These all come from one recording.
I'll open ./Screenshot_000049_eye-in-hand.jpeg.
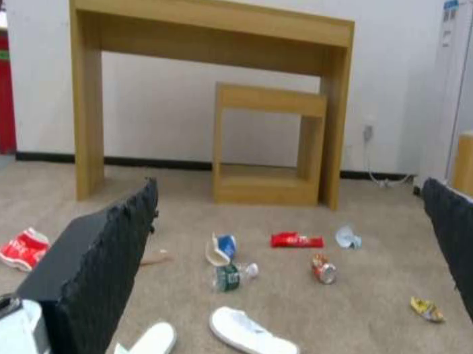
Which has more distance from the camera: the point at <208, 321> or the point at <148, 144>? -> the point at <148, 144>
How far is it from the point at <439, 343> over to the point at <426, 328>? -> approximately 0.05 m
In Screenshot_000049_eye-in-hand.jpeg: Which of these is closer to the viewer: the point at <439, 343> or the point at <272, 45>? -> the point at <439, 343>
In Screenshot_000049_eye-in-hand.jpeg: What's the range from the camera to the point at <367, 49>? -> approximately 2.34 m
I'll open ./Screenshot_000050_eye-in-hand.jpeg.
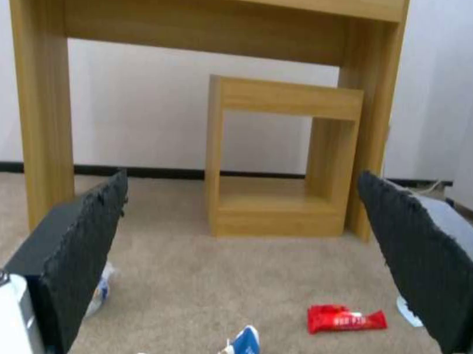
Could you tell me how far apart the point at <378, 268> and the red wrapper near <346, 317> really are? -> approximately 0.37 m
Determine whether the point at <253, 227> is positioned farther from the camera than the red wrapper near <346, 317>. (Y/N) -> Y
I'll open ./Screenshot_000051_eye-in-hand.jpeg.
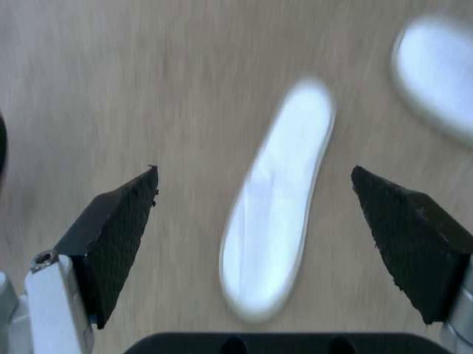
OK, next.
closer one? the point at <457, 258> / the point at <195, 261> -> the point at <457, 258>
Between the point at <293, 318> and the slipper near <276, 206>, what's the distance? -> approximately 0.13 m
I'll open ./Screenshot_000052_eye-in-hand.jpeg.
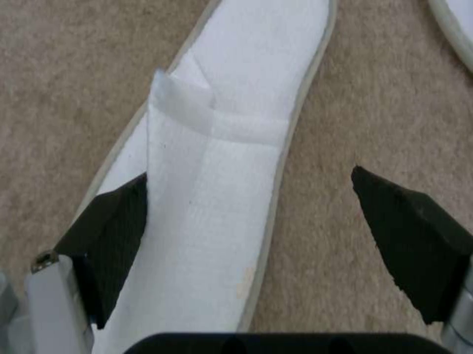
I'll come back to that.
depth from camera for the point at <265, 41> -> approximately 0.18 m
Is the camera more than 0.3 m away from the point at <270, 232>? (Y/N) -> N
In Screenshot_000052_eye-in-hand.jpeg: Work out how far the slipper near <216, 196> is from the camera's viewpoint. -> approximately 0.15 m
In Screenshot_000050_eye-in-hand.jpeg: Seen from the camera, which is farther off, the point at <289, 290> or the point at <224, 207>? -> the point at <224, 207>
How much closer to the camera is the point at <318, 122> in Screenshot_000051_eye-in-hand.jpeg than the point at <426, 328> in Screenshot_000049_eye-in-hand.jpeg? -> 0.51 m
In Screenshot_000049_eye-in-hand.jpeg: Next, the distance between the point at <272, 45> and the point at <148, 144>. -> approximately 0.99 m
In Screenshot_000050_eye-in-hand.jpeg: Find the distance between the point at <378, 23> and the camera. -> approximately 1.18 m
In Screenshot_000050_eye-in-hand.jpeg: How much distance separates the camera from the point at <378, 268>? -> approximately 1.07 m
